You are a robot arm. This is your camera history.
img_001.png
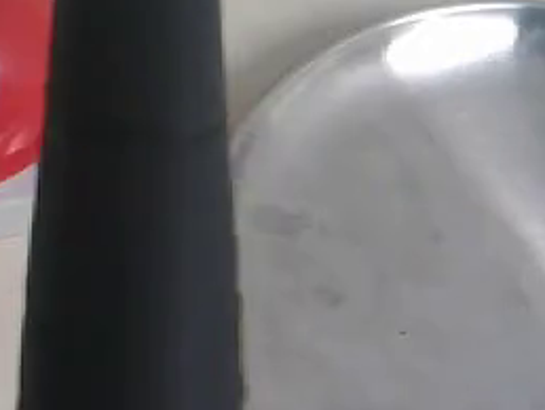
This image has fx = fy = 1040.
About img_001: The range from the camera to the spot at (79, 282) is 89 millimetres.
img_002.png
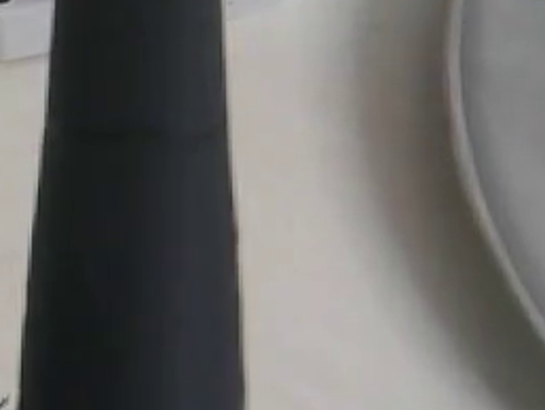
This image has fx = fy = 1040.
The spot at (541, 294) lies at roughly 237 millimetres from the camera.
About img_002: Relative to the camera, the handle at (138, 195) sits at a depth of 93 millimetres.
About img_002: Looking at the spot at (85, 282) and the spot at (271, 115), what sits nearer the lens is the spot at (85, 282).
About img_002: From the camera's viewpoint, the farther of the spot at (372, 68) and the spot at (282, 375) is the spot at (372, 68).
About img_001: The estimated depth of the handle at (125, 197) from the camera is 93 millimetres.
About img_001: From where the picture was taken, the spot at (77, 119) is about 98 millimetres away.
